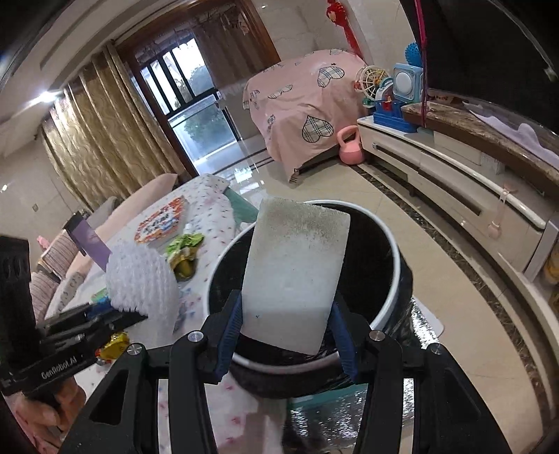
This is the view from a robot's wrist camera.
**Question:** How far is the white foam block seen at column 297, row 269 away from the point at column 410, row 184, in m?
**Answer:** They're about 1.036 m apart.

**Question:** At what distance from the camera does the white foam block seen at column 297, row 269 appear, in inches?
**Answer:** I'd say 4.1 in.

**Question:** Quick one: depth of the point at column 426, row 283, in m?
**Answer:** It's 0.608 m away.

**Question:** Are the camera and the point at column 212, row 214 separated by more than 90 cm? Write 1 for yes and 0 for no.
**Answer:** 0

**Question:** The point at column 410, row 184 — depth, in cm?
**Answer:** Roughly 89.2 cm.

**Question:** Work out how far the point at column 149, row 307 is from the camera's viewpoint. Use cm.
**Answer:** Depth: 13.9 cm.

